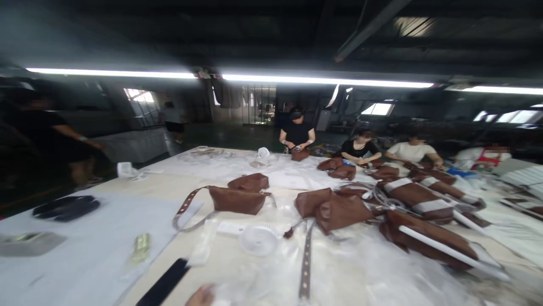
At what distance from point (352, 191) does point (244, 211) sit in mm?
732

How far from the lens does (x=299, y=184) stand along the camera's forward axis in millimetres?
1165

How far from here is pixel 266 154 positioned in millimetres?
1573

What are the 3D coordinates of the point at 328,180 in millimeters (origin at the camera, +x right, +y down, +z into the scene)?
(481, 334, 1238)

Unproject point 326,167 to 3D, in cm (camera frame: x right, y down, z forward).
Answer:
(51.8, 20.0, 141.4)

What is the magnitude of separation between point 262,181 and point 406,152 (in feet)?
7.519

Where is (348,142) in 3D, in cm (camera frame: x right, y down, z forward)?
(114.8, -23.0, 213.6)

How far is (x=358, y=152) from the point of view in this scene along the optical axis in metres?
1.953

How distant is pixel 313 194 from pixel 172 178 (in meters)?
1.148

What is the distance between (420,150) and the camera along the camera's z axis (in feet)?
6.330

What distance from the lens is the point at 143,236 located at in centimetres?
61.5

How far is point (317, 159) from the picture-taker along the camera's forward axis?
6.064 ft

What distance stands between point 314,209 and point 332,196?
18.7 centimetres

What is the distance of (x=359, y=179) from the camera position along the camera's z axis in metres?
1.303

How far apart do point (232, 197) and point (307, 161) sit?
112.0 cm

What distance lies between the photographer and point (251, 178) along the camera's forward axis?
1075 mm

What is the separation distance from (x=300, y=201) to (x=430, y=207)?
66.6 cm

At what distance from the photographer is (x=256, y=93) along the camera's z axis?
26.133 ft
